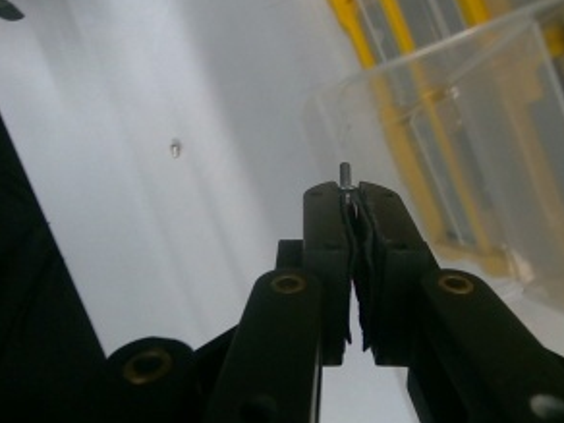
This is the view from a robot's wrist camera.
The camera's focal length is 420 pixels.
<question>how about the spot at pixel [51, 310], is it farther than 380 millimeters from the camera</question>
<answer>Yes.</answer>
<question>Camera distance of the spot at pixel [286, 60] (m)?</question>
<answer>0.414 meters, roughly.</answer>
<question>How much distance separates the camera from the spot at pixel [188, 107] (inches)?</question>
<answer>Roughly 16.4 inches from the viewpoint.</answer>
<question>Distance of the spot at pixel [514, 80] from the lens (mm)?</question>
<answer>Around 156 millimeters.</answer>
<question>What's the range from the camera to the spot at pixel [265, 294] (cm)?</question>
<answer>7.1 centimeters, roughly.</answer>
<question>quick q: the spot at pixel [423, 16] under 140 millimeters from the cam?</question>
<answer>No.</answer>
